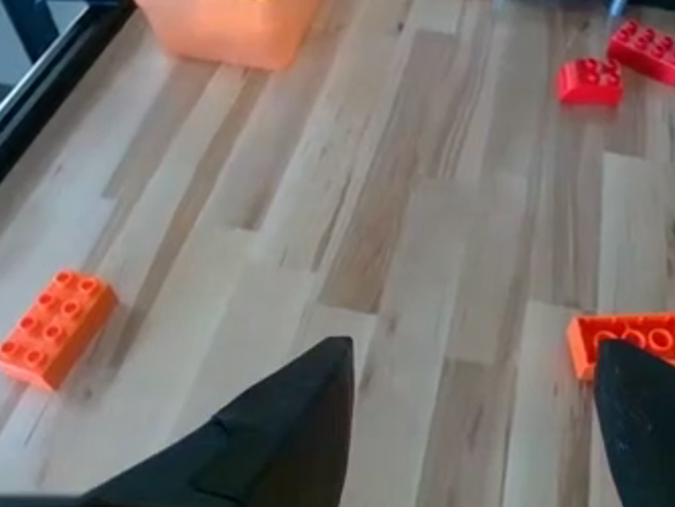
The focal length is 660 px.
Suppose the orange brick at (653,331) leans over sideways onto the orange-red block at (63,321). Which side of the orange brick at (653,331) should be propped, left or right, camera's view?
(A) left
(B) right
A
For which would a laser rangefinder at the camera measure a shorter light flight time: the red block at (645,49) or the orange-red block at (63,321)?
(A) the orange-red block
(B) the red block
A
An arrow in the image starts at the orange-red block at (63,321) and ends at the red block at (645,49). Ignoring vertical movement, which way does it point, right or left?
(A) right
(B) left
A
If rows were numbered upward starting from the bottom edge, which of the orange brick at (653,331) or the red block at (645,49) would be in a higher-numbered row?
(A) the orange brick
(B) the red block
B
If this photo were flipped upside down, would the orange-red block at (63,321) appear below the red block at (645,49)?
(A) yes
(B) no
B
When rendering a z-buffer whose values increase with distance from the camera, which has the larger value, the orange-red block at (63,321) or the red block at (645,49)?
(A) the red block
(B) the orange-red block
A
